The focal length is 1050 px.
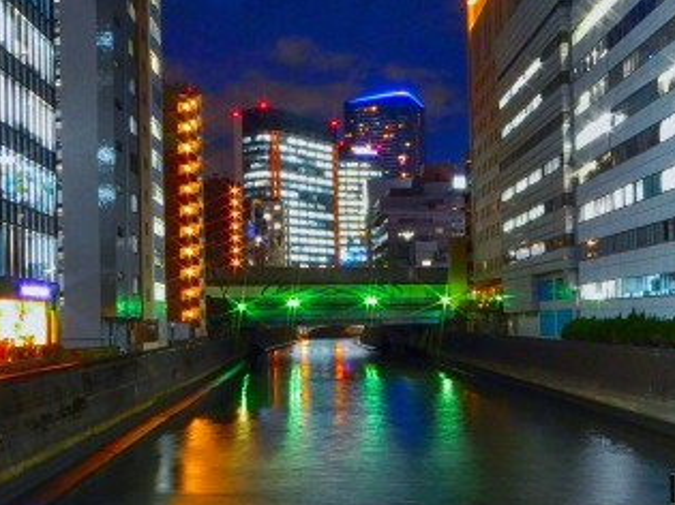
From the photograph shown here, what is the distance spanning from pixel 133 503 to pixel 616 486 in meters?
14.3

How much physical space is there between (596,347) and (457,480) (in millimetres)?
30760

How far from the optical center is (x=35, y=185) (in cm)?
7458

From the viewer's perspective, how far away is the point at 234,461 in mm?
38105

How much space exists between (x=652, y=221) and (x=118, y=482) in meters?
53.7

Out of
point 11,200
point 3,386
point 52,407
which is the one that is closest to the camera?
point 3,386

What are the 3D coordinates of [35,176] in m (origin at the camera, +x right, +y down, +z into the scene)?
(-21.62, -5.41, 74.79)

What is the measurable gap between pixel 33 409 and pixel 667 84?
54.7 metres

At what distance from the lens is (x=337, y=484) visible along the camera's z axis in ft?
107

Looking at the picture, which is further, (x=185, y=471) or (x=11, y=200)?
(x=11, y=200)

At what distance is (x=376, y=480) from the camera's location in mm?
33441

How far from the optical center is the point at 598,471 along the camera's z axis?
34653mm

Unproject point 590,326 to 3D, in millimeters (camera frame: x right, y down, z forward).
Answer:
(18174, 5354, 75462)

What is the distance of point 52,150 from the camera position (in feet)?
260

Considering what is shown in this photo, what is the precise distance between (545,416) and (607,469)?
20672 mm

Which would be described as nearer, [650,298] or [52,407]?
[52,407]

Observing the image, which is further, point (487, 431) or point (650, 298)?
point (650, 298)

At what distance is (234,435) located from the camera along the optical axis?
154ft

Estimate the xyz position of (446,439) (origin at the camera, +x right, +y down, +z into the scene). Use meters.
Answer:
(4.71, 8.11, 45.04)

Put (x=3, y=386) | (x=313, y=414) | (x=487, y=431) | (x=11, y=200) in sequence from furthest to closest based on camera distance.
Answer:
(x=11, y=200) → (x=313, y=414) → (x=487, y=431) → (x=3, y=386)

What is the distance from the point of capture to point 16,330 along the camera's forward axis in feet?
234

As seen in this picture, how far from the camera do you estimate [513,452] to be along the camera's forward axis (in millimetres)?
40393

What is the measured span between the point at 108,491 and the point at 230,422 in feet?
71.1
